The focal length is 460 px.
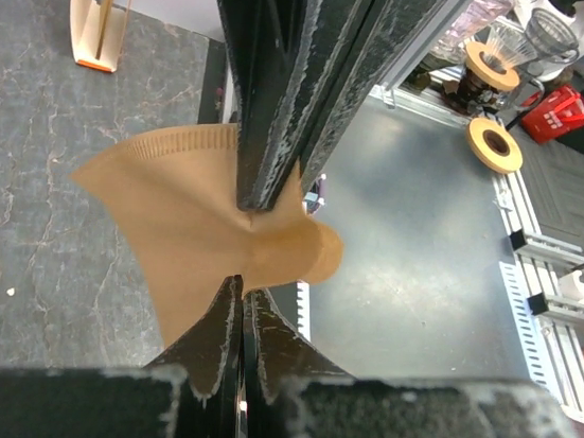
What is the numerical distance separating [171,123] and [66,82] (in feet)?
0.448

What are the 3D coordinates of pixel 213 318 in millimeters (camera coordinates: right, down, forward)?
(-18, 22, 101)

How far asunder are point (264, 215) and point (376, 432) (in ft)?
0.318

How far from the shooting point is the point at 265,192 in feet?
0.365

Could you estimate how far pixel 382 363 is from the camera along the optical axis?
1.784 feet

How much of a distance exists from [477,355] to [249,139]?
602 millimetres

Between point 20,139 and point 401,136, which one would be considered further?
point 401,136

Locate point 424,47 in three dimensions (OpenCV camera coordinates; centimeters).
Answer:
(21.8, -28.5, 78.6)

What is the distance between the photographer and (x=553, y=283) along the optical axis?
2.573ft

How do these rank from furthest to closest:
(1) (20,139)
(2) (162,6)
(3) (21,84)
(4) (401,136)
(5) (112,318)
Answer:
(4) (401,136) > (2) (162,6) > (3) (21,84) > (1) (20,139) > (5) (112,318)

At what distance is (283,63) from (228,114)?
565 millimetres

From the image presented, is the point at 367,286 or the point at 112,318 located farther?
the point at 367,286

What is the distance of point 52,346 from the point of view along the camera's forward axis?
1.282 ft

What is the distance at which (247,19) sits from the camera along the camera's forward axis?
0.119 metres

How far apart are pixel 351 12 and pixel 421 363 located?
0.546 m

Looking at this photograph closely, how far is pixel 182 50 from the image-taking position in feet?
2.192

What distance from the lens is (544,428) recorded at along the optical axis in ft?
0.105

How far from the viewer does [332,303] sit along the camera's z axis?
1.821 ft

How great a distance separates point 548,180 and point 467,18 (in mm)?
2200

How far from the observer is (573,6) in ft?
4.165

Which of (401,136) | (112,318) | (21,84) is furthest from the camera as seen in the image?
(401,136)

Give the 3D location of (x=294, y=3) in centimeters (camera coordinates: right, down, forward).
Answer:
(0.0, -4.7, 10.1)

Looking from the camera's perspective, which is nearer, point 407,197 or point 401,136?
point 407,197
